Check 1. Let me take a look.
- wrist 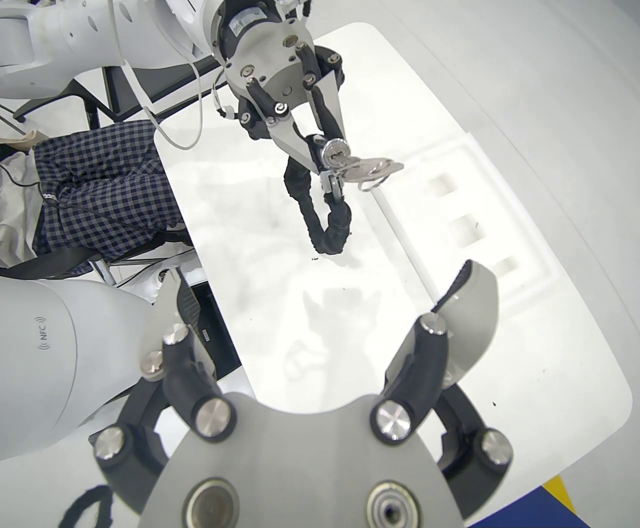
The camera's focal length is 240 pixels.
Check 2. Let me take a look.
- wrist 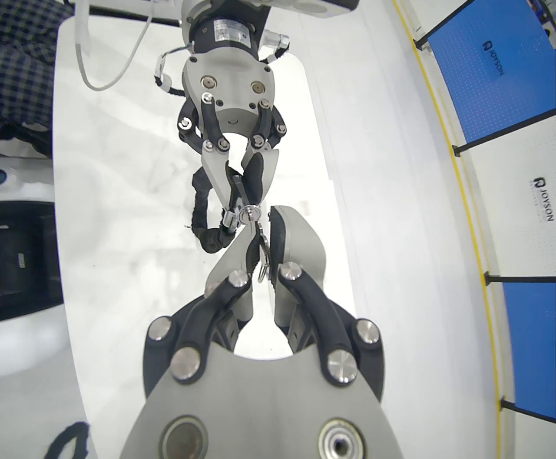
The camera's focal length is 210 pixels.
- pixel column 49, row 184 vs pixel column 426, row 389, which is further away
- Pixel column 426, row 389
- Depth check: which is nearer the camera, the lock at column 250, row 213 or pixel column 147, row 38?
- The lock at column 250, row 213
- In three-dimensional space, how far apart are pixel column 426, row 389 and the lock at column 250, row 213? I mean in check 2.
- 84.5 inches
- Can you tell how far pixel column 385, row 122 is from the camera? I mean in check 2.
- 69.2 inches
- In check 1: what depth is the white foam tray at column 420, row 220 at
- 16.7 inches
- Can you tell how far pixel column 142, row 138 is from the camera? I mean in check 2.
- 15.8 inches
